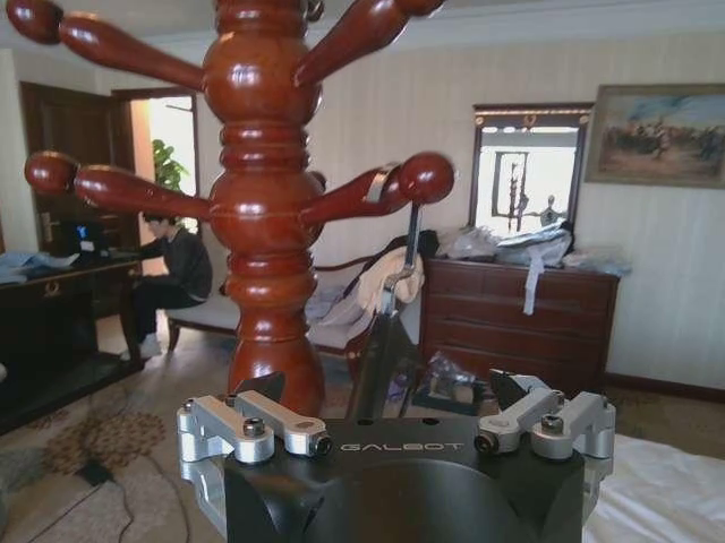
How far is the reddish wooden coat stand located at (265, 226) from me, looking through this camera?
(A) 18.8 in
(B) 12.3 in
(B) 12.3 in
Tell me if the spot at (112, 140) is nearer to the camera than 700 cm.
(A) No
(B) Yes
(B) Yes
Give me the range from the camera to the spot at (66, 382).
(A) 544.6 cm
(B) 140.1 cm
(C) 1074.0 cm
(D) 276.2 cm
(D) 276.2 cm
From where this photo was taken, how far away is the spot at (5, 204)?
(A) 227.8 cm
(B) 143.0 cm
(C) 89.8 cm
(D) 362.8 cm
(D) 362.8 cm
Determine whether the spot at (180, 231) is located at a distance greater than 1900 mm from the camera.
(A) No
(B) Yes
(B) Yes
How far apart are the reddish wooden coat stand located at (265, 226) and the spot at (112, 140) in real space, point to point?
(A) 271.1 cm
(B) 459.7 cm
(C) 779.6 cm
(B) 459.7 cm
